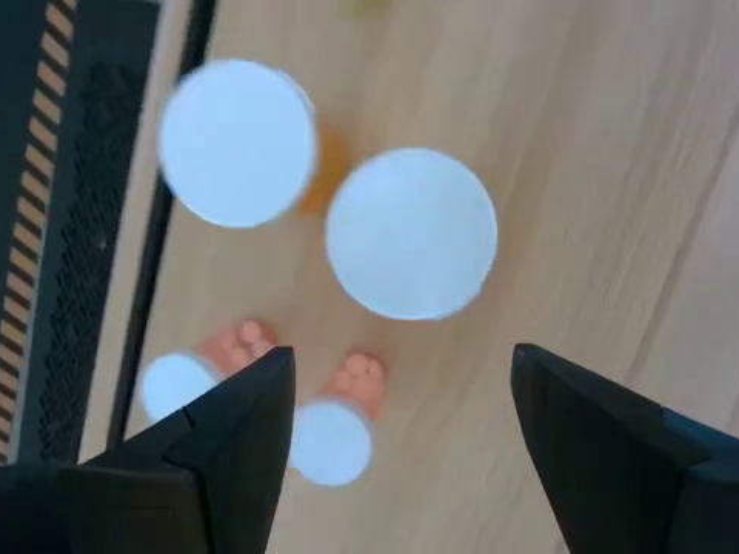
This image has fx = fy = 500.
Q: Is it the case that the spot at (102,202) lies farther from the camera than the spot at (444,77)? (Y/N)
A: Y
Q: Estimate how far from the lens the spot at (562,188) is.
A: 0.186 metres
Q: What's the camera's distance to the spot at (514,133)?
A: 0.186 metres
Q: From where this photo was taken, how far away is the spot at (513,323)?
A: 0.195 metres
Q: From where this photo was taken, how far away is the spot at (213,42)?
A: 0.196 metres
